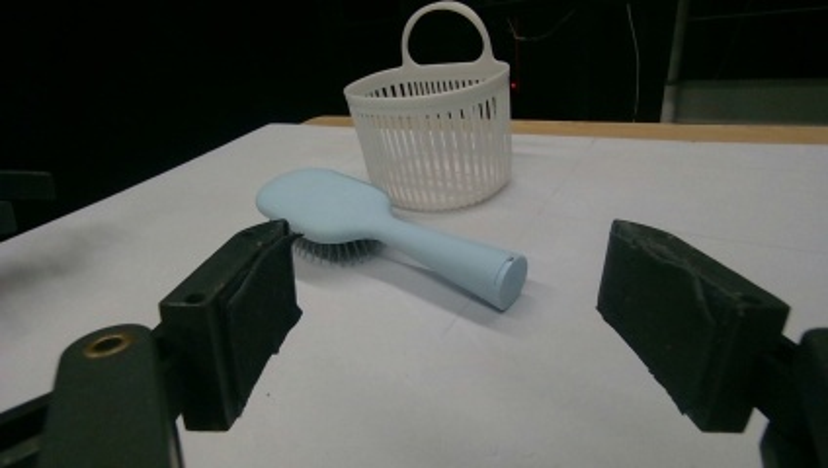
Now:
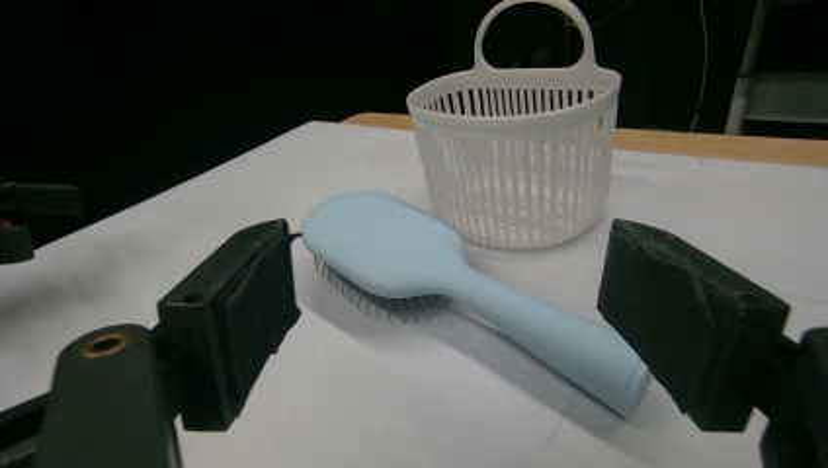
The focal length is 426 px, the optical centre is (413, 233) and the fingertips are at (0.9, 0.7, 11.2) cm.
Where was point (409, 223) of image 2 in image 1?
[346, 187]
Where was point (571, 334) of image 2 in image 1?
[462, 252]
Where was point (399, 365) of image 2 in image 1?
[336, 295]
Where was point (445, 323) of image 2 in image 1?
[375, 265]
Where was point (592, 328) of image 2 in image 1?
[477, 246]
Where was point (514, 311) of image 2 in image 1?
[422, 241]
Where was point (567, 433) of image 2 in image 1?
[459, 326]
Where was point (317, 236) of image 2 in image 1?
[270, 202]
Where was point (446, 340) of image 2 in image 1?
[374, 275]
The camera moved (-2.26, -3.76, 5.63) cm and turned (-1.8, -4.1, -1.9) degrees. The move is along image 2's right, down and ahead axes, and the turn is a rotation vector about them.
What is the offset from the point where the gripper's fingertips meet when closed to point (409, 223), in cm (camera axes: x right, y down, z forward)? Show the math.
Match in image 1: (346, 187)
Lens distortion: small
Corrected for the turn = (346, 187) rotated by (1.8, 4.1, 1.9) degrees = (379, 172)
Parallax in y = 172 − 223 = -51 px
Pixels from centre = 172 − 233 = -61 px
Depth = (focal length × move down − pixels from centre × move ahead) ÷ parallax = (426 × (-3.76) − (-61) × 5.63) ÷ (-51) = (-1601.76 − (-343.43)) ÷ (-51) = -1258.33 ÷ (-51) = 24.7 cm
Right of the camera = (x − centre x) × depth ÷ focal length = (409 − 413) × 24.7 ÷ 426 = -0.2 cm
Down from the camera = (y − centre y) × depth ÷ focal length = (223 − 233) × 24.7 ÷ 426 = -0.6 cm
From the fingertips = (right, down, depth) − fingertips = (-0.2, -0.6, 24.7) − (0.9, 0.7, 11.2) = (-1.1, -1.3, 13.5) cm
Between the fingers? no
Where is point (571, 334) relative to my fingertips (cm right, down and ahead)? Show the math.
Match in image 1: (462, 252)
Lens distortion: small
Corrected for the turn = (462, 252) rotated by (1.8, 4.1, 1.9) degrees = (493, 241)
Parallax in y = 241 − 334 = -93 px
Pixels from centre = 241 − 233 = 8 px
Depth = (focal length × move down − pixels from centre × move ahead) ÷ parallax = (426 × (-3.76) − 8 × 5.63) ÷ (-93) = (-1601.76 − 45.04) ÷ (-93) = -1646.8 ÷ (-93) = 17.7 cm
Right of the camera = (x − centre x) × depth ÷ focal length = (571 − 413) × 17.7 ÷ 426 = 6.6 cm
Down from the camera = (y − centre y) × depth ÷ focal length = (334 − 233) × 17.7 ÷ 426 = 4.2 cm
From the fingertips = (right, down, depth) − fingertips = (6.6, 4.2, 17.7) − (0.9, 0.7, 11.2) = (5.7, 3.5, 6.5) cm
Between the fingers? no
